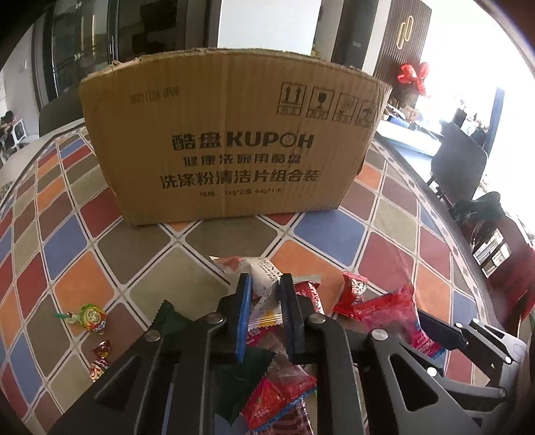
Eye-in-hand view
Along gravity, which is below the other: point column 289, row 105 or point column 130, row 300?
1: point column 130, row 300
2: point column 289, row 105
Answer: 1
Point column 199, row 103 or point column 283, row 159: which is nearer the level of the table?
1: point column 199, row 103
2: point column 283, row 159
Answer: 2
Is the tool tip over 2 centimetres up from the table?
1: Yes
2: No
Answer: 1
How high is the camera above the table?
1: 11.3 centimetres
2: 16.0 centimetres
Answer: 2
